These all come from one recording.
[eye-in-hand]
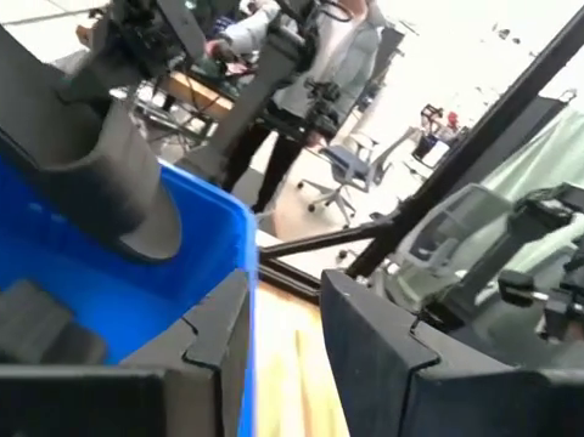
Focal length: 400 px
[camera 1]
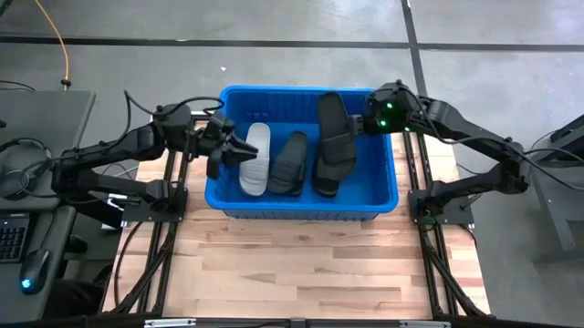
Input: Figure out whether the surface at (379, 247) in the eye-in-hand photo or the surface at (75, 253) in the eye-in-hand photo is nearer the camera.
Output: the surface at (75, 253) in the eye-in-hand photo
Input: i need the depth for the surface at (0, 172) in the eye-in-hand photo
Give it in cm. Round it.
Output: about 48 centimetres
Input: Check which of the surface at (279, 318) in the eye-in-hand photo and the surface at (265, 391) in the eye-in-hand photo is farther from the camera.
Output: the surface at (279, 318) in the eye-in-hand photo
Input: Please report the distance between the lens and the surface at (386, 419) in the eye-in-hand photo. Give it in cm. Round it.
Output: about 7 centimetres
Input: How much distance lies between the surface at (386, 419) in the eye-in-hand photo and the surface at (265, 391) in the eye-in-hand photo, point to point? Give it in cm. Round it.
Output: about 57 centimetres
